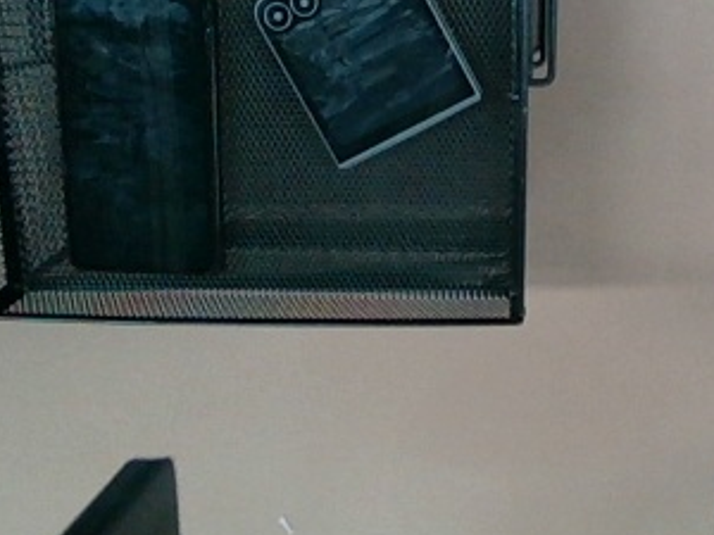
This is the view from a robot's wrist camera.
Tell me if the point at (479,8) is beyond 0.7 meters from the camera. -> Nope
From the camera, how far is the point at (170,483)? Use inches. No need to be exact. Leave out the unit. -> 6
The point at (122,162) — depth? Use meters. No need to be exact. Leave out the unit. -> 0.44
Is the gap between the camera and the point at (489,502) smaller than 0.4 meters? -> Nope
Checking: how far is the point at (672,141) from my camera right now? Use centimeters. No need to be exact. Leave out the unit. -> 52
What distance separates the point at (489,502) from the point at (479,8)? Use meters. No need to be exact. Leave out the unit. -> 0.36
